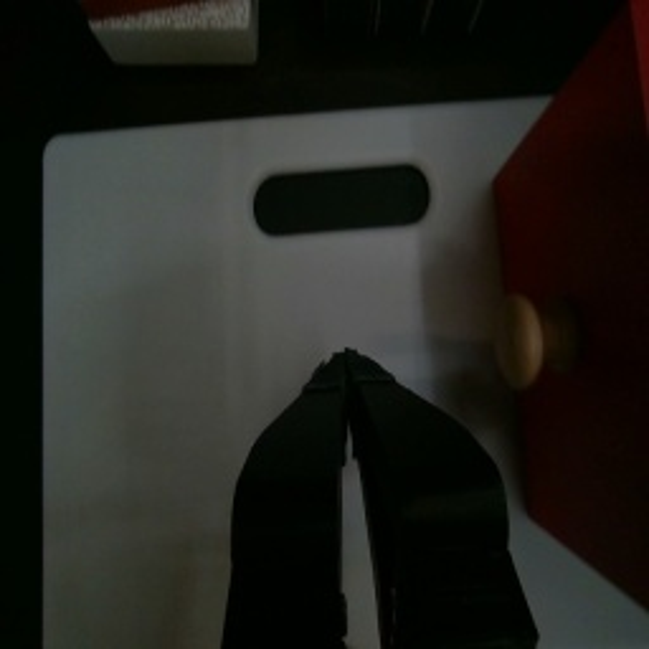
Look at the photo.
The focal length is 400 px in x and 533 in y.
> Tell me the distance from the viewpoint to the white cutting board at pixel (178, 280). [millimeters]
206 millimeters
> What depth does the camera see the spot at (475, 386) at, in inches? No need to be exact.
8 inches
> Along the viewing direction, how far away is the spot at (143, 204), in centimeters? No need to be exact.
21 centimeters
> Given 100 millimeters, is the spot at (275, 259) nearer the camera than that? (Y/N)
N
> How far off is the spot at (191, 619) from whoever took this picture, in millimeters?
185 millimeters
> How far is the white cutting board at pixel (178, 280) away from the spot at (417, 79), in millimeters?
157 millimeters
